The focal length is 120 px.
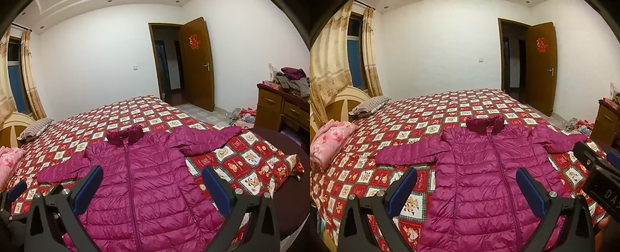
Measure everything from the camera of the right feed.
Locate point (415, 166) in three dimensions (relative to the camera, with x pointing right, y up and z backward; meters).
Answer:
(-0.182, -0.120, -0.400)

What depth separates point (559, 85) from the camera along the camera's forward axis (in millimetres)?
1225

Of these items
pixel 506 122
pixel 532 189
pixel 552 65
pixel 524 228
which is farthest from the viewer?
pixel 552 65

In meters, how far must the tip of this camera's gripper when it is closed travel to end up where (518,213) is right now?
0.14

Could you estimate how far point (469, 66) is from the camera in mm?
1345

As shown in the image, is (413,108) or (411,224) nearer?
(411,224)

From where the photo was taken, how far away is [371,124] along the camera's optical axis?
2.578ft

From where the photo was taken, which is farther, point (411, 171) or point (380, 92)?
point (380, 92)

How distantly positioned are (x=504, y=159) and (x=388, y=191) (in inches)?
9.61

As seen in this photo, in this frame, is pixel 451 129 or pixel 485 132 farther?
pixel 451 129

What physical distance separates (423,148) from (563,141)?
1.582 ft

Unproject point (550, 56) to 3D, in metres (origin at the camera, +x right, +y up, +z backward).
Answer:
(1.228, 1.113, -1.118)

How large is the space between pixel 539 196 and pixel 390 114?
1117 millimetres

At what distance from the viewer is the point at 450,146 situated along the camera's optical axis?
1.475ft

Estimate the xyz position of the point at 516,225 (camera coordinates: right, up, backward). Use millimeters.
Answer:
(87, -159, -147)

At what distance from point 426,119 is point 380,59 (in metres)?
1.36

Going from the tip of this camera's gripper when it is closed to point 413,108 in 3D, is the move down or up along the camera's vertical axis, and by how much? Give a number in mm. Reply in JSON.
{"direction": "up", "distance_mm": 258}

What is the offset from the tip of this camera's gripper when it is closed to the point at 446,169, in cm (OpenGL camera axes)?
(-5.8, -7.5, -22.9)

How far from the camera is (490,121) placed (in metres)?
0.35

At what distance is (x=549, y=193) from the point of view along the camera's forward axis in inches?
2.40

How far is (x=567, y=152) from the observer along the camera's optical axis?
250 millimetres

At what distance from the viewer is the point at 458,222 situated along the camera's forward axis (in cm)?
20.5

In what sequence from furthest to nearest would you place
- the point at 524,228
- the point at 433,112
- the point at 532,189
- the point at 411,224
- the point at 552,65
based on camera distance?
the point at 552,65
the point at 433,112
the point at 411,224
the point at 524,228
the point at 532,189

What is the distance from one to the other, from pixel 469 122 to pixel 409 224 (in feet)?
1.10

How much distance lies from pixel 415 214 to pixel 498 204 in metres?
0.22

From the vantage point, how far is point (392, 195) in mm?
64

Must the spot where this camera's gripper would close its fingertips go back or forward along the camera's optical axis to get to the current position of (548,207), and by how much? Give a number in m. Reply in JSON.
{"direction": "back", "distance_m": 0.078}
